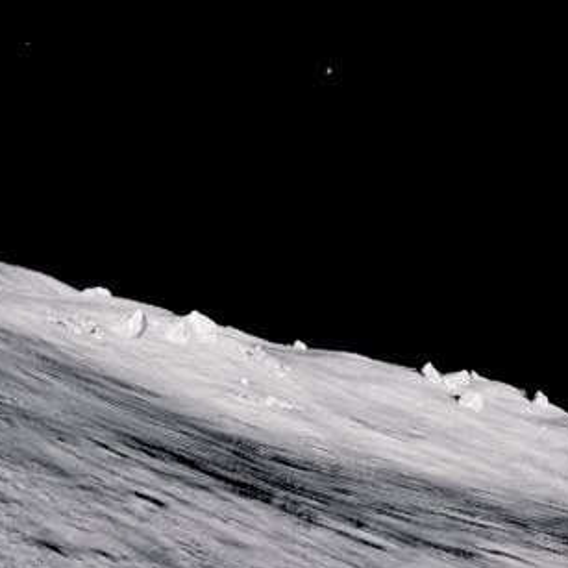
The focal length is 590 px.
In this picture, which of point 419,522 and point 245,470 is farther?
point 419,522

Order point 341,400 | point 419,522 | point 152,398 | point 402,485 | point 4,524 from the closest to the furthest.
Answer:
point 4,524 < point 419,522 < point 402,485 < point 152,398 < point 341,400

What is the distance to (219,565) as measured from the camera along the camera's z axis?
9674 millimetres

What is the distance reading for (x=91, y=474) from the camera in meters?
12.0

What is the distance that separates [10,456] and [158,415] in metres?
14.9

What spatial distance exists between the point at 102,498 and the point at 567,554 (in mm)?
21325

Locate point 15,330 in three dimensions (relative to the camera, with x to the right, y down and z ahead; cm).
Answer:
(-1707, 309, 3588)

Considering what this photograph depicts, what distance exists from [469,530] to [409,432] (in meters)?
32.5

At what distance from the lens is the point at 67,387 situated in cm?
2301

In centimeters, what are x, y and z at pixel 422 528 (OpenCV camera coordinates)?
(486, 878, 2053)

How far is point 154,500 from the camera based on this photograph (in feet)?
39.0

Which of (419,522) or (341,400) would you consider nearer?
(419,522)

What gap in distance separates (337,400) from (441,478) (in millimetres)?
17520

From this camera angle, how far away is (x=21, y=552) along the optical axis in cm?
740

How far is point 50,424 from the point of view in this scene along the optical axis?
1501 cm

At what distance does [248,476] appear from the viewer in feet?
61.4

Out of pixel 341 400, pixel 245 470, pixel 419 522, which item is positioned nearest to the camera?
pixel 245 470

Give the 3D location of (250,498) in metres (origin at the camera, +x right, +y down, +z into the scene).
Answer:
(-0.93, 5.91, 15.41)

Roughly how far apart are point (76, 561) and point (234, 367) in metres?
41.9

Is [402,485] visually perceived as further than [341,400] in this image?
No

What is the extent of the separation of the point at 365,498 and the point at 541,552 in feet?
23.1

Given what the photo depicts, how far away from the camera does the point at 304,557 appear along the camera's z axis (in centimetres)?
1188

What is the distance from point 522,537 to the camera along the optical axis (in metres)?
25.0
